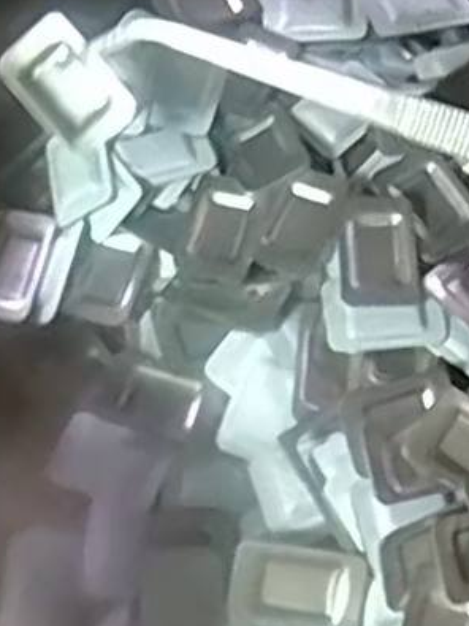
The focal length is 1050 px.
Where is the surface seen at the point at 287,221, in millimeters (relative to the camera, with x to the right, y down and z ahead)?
(18, -32, 363)

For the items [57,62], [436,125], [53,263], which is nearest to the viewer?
[436,125]

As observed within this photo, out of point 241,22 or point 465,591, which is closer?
point 465,591

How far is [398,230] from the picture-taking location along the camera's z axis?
1.161 feet

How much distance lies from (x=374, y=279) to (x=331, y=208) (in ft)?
0.10

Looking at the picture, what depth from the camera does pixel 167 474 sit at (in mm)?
355

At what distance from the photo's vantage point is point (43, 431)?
1.232 feet

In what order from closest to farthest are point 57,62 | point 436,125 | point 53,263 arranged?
point 436,125 < point 57,62 < point 53,263

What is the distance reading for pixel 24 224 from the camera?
38.6 cm

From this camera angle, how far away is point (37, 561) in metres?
0.36

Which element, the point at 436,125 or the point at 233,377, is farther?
the point at 233,377

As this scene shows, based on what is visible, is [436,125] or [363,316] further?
[363,316]

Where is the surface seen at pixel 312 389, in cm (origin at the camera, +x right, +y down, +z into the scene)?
(2.6, 2.5, 34.5)

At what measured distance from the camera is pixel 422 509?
0.32 meters

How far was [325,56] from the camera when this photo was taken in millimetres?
398

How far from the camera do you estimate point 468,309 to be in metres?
0.35

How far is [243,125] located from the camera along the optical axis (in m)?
0.39

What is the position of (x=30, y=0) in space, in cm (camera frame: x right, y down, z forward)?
(-7.1, -10.9, 37.5)

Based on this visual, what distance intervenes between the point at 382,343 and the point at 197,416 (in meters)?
0.07

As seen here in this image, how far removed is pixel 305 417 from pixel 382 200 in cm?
8.1

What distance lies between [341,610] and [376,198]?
0.454 feet

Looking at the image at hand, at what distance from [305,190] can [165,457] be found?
0.10 meters

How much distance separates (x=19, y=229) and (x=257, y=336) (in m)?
0.10
